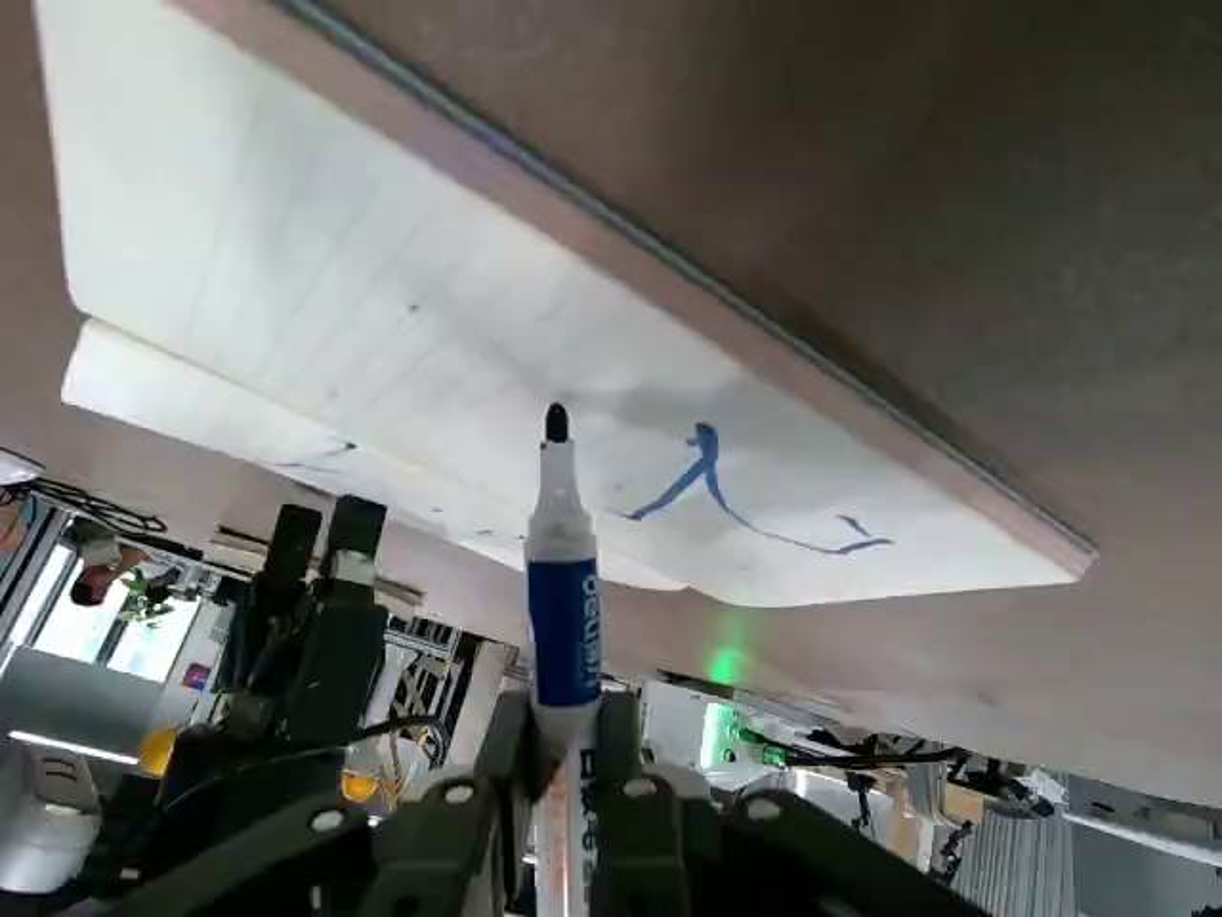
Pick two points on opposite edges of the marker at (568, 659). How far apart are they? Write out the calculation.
Real span ≈ 1.2 cm
Edge pixels: (534, 661), (599, 658)
Span in the image = √((599 − 534)² + (661 − 658)²) = 65 px
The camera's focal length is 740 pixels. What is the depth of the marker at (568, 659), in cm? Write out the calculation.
Distance = focal length × real span / span in the image = 740 × 1.2 / 65 = 13.7 cm
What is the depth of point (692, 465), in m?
0.166
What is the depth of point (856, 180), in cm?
8.6
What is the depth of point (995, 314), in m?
0.101
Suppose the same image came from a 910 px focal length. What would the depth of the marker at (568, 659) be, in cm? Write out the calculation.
Distance = focal length × real span / span in the image = 910 × 1.2 / 65 = 16.8 cm
